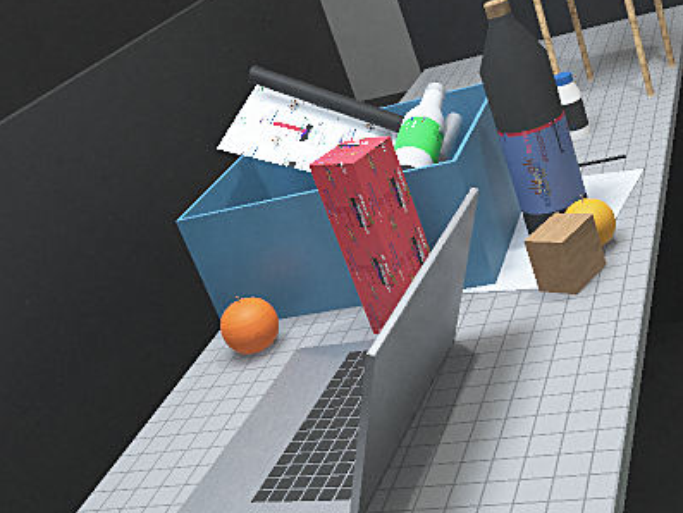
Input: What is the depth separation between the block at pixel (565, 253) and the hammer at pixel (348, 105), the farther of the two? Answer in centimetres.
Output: 27.9
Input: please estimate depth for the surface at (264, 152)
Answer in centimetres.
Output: 134.5
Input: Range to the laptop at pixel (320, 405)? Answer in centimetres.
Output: 113.2
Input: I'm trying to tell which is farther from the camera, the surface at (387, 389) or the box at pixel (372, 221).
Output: box at pixel (372, 221)
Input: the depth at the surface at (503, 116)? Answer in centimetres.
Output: 126.8
